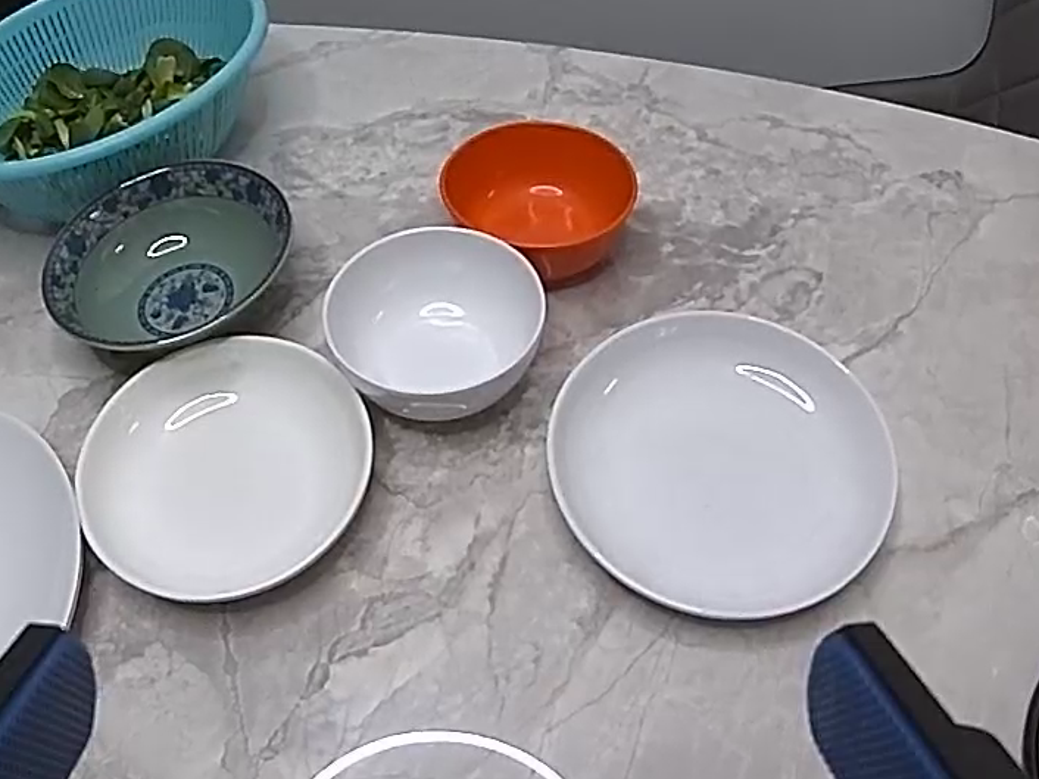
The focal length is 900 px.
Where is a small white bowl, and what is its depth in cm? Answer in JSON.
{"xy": [431, 317], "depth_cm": 50.5}
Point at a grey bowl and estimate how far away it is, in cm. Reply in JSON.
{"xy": [178, 251], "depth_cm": 53.7}
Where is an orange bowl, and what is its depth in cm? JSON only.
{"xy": [555, 190], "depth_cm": 54.3}
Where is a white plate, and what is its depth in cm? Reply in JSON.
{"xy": [718, 457], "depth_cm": 44.1}
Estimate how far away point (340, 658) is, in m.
0.39
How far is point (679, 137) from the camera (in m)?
0.60
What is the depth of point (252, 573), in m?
0.42
